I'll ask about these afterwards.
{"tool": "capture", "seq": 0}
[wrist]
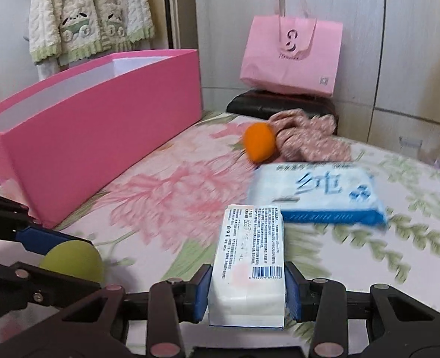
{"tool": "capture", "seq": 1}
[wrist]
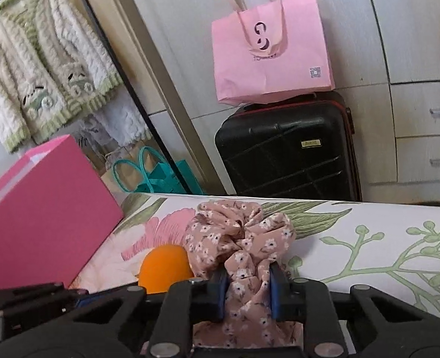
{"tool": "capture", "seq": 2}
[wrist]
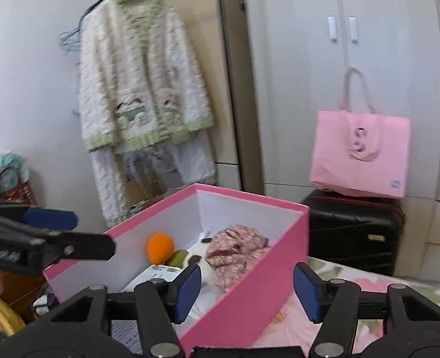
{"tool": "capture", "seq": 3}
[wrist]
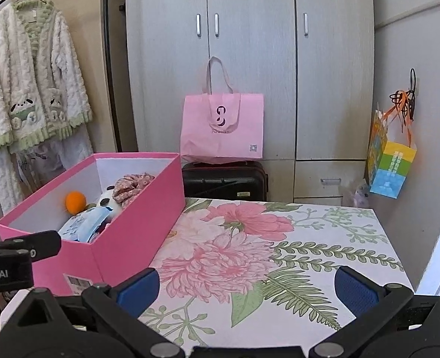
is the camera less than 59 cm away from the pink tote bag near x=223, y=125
No
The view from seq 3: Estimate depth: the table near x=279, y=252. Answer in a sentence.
The depth is 39.6 cm.
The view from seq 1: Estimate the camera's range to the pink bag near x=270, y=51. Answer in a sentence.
The pink bag near x=270, y=51 sits about 64.7 cm away.
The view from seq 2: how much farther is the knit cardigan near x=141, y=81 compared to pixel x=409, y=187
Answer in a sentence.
The knit cardigan near x=141, y=81 is 16.1 cm farther back.
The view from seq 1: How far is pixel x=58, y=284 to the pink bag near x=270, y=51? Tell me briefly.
Best guess: 66.9 cm.
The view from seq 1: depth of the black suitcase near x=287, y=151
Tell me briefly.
About 68.4 cm.
